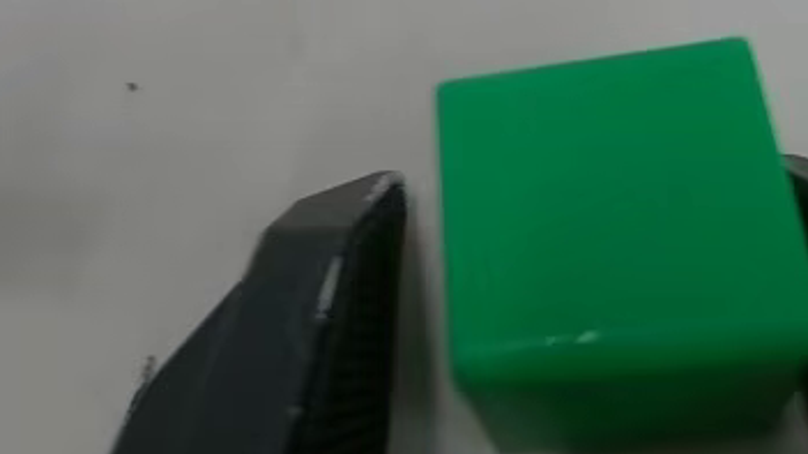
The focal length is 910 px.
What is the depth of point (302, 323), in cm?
6.8
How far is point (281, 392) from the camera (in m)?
0.06
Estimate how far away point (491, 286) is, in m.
0.07
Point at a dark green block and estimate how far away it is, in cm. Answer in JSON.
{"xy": [618, 229], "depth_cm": 7.4}
